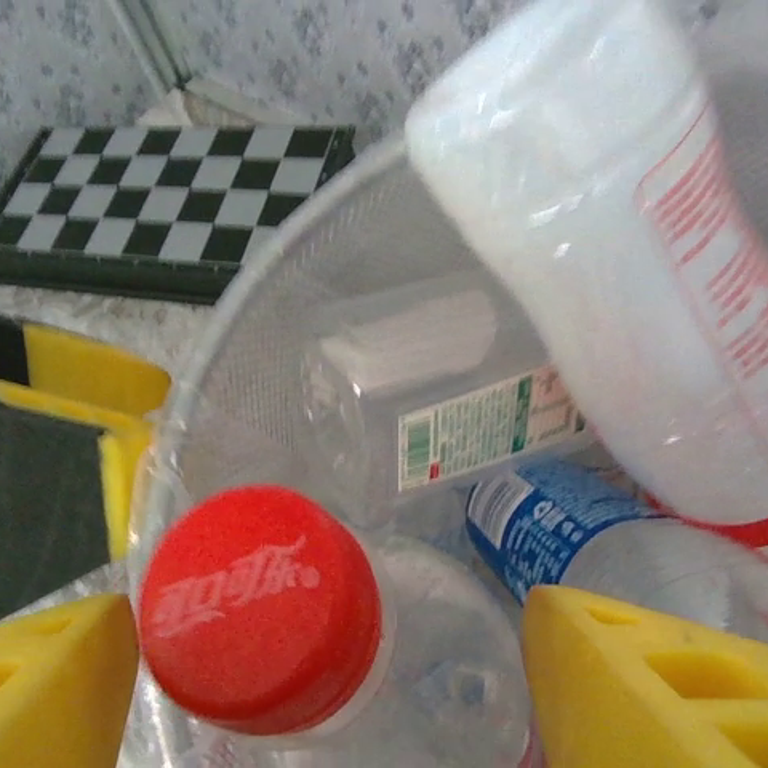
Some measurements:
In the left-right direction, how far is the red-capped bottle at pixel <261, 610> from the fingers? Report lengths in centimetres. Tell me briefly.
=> 0.8 centimetres left.
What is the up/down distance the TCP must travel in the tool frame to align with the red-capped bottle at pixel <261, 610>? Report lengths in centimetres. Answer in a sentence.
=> Go 1.7 centimetres up.
